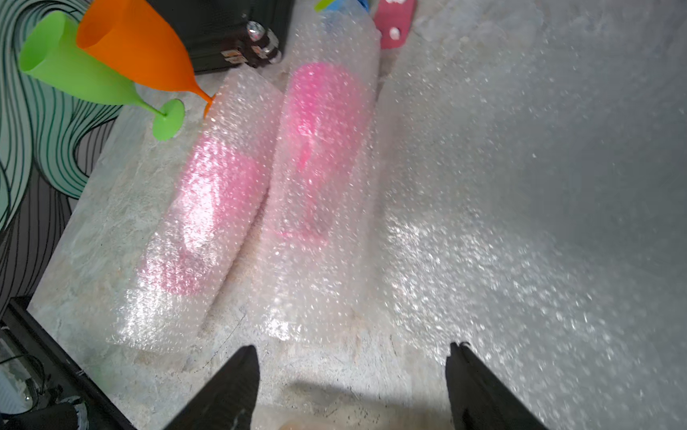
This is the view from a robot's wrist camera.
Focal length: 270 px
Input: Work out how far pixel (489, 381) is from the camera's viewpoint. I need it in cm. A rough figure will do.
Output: 8 cm
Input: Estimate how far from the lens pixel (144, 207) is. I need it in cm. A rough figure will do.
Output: 44 cm
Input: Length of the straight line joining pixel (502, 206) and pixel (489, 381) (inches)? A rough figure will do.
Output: 9 in
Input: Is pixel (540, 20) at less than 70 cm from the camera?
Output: Yes
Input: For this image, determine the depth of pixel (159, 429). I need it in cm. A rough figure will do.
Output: 33 cm
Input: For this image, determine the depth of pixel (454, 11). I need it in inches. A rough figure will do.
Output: 13 in
